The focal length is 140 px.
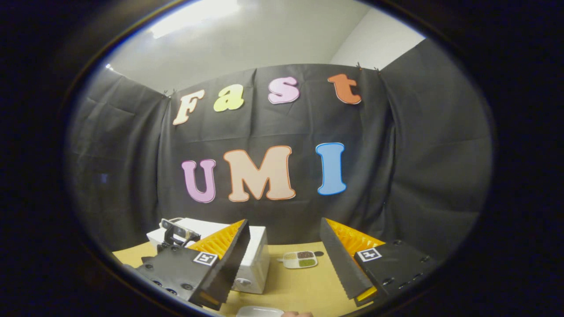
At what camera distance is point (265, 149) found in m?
0.743

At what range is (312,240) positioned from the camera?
2.298ft

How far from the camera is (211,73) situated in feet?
5.364

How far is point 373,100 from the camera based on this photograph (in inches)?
27.44

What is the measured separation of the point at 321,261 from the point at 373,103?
3.484 feet

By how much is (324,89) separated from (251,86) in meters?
0.467

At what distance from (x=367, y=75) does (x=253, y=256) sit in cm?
127.8

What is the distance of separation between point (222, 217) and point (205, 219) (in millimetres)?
142

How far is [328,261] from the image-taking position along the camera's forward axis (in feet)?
1.613

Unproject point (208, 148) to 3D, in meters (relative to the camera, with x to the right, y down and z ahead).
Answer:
(-0.446, -0.092, 0.762)

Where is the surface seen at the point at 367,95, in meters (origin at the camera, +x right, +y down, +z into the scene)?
(0.549, -0.486, 0.707)

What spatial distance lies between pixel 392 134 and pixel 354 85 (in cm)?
44.3

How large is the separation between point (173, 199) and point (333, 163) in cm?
107.2

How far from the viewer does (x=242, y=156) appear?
2.446 ft

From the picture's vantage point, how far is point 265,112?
76.0 centimetres

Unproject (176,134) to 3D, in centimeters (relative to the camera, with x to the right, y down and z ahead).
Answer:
(-74.5, -22.0, 77.1)

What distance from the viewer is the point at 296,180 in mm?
723

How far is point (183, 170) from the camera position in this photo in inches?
29.71
